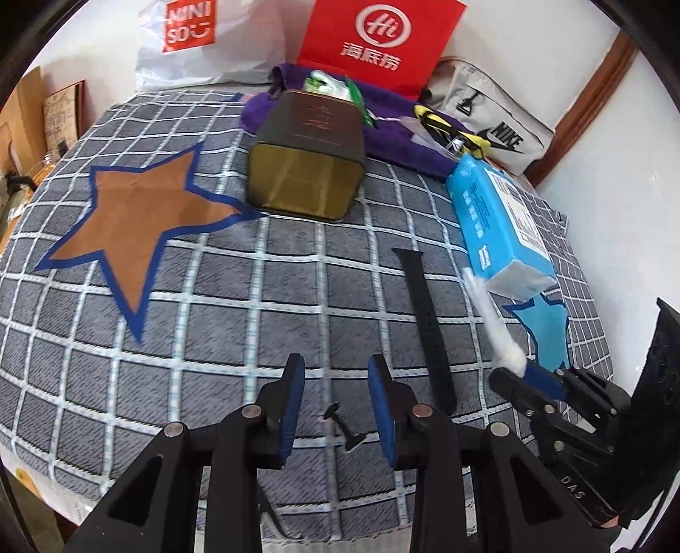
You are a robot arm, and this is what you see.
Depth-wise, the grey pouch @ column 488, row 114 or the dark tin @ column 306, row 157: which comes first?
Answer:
The dark tin
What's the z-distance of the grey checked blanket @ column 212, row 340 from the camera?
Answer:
About 13.4 centimeters
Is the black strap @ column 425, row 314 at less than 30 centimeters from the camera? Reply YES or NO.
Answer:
YES
